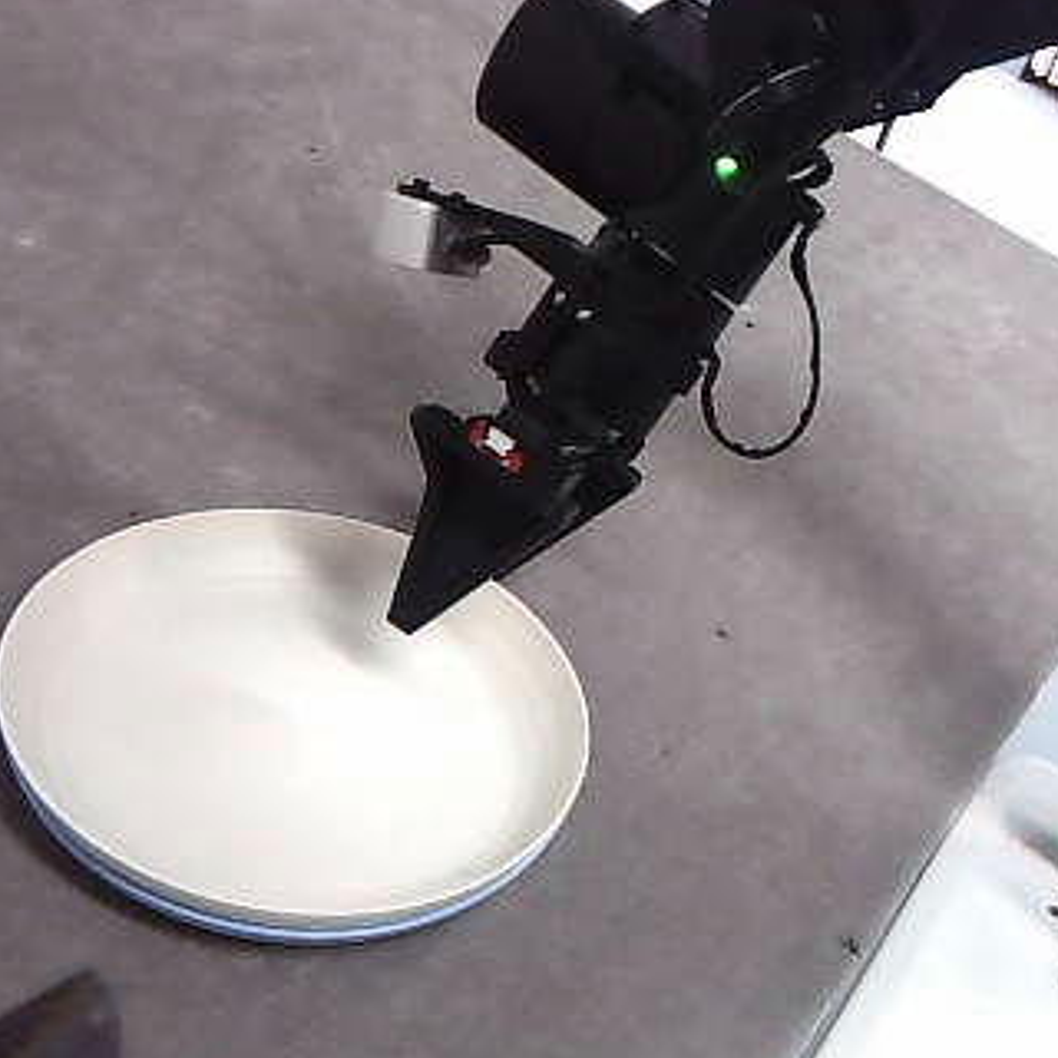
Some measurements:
<question>Would you mind estimating how wide the white plate is?</question>
<answer>About 20.1 centimetres</answer>
<question>Give me the depth of the black arm mount @ column 689, row 114.</question>
<answer>About 49.4 centimetres</answer>
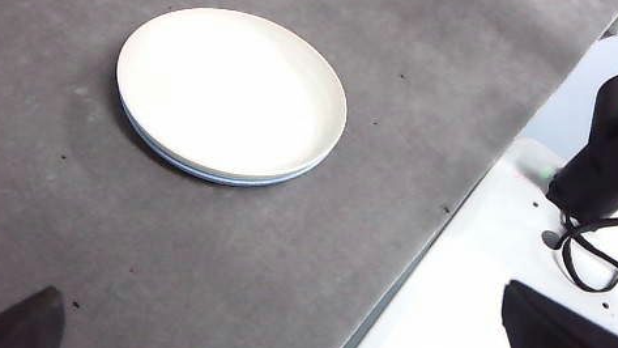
<question>Give me the depth of the white plate @ column 227, row 90.</question>
<answer>About 54.1 centimetres</answer>
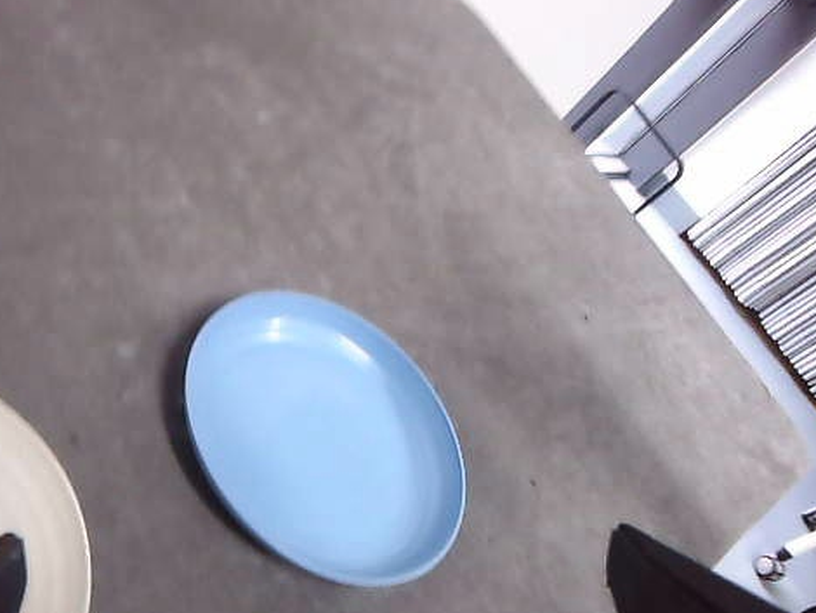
<question>Give me the depth of the blue plate.</question>
<answer>About 49.6 centimetres</answer>
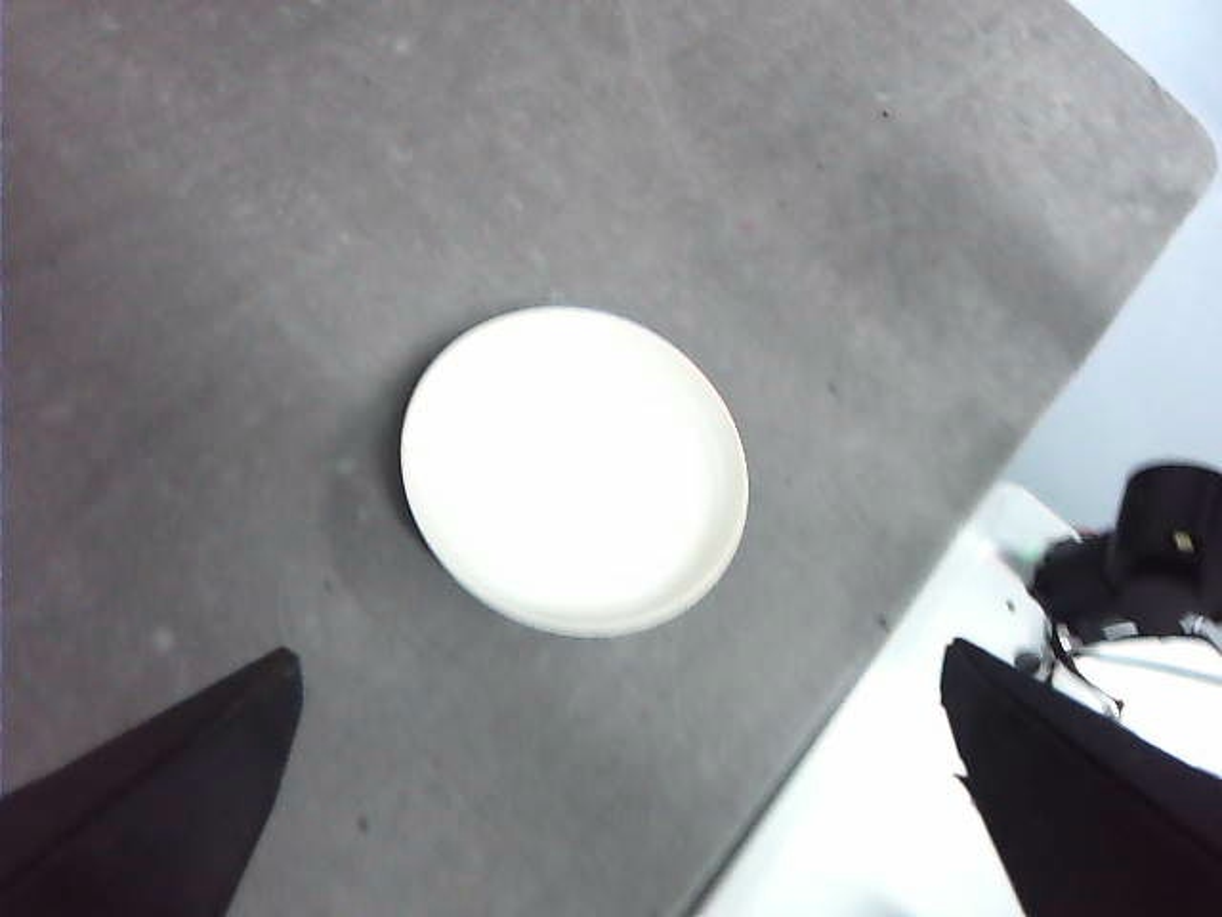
<question>Give me the depth of the white plate.</question>
<answer>About 51.9 centimetres</answer>
